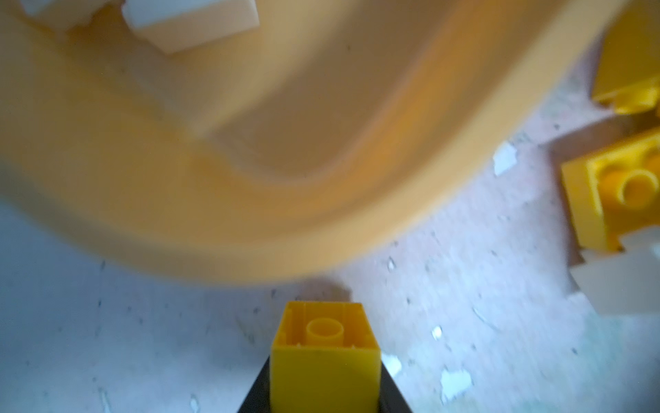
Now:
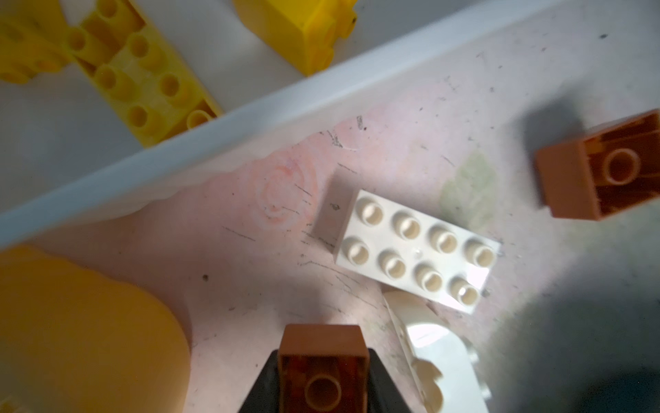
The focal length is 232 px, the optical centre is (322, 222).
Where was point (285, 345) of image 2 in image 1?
moved
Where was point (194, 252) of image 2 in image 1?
out of view
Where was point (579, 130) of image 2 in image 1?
out of view
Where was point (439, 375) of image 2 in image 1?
out of view
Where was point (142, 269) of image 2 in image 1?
out of view
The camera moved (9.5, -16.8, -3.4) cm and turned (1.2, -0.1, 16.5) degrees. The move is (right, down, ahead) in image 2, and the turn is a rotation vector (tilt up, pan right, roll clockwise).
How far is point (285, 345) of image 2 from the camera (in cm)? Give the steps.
Match in image 1: it moved, so can't triangulate
Depth ≈ 7.9 cm
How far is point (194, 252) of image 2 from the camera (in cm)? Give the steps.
Match in image 1: out of view, so can't triangulate
Depth ≈ 11.4 cm
